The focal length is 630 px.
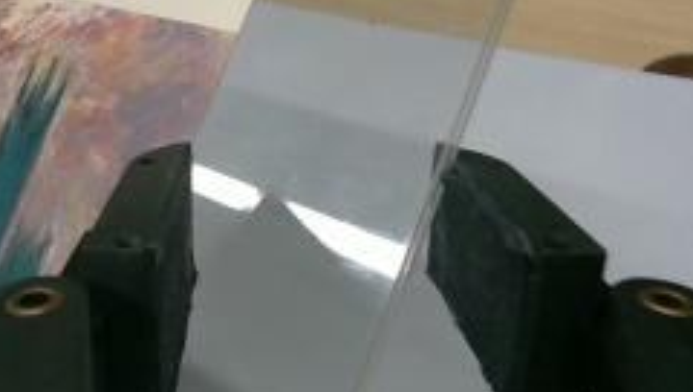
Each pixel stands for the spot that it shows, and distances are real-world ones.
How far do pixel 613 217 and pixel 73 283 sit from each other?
0.215 m

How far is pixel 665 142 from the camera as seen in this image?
25.7 cm

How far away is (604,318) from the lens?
0.073 metres

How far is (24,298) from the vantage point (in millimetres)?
66

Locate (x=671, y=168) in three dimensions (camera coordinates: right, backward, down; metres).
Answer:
(0.119, -0.250, -0.011)

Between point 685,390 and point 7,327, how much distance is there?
0.064 meters

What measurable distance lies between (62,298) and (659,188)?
0.756 ft

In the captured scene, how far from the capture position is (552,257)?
7.3 centimetres

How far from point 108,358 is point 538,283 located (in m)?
0.050

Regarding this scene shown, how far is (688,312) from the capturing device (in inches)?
2.82

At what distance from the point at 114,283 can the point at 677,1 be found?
1.118ft

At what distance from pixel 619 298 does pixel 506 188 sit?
0.071ft

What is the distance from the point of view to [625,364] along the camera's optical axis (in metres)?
0.067

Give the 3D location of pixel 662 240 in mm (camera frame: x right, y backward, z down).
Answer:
(108, -234, 15)

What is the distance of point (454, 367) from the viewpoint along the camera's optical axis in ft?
0.725

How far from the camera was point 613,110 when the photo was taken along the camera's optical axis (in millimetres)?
272

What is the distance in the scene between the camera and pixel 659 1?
0.333m

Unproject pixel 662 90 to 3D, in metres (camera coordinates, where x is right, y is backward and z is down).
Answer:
(0.127, -0.272, -0.044)
